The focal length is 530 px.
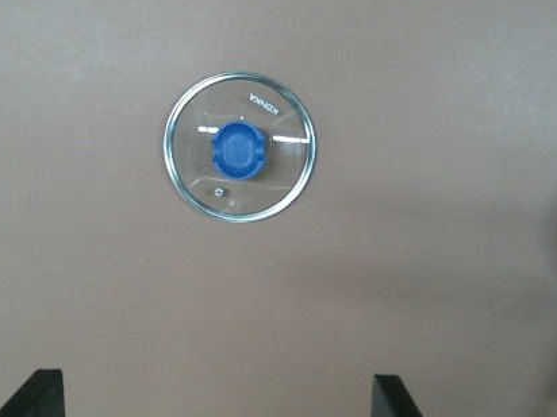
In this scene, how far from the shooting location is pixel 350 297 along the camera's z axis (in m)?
0.641

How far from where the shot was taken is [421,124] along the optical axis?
0.608 meters

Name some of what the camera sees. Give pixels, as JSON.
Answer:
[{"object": "glass lid", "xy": [239, 146]}]

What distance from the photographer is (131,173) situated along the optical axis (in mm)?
605

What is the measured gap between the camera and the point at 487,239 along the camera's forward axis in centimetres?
63.4

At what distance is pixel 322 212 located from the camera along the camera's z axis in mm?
621

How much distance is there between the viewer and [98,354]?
0.643 m

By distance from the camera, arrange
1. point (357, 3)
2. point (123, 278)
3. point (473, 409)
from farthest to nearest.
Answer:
point (473, 409)
point (123, 278)
point (357, 3)

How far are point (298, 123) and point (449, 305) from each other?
288 millimetres

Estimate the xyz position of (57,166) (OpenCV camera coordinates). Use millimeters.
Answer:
(-259, -49, 601)

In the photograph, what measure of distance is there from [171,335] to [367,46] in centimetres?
41.3

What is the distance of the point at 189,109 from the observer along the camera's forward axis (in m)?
0.595

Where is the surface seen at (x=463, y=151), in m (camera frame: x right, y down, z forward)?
(0.212, -0.066, 0.615)

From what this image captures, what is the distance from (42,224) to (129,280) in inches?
4.82

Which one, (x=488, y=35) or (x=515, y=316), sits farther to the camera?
(x=515, y=316)

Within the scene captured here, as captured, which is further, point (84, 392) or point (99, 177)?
point (84, 392)

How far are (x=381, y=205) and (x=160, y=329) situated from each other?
30.8cm

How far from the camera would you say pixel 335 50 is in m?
0.590
